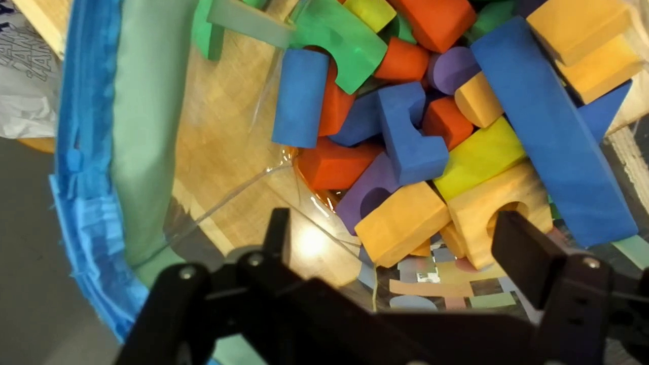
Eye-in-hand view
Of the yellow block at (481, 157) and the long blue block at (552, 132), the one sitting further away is the yellow block.
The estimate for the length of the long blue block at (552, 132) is 166 mm.
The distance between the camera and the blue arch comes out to 293 mm.
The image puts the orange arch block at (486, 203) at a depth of 295 mm.
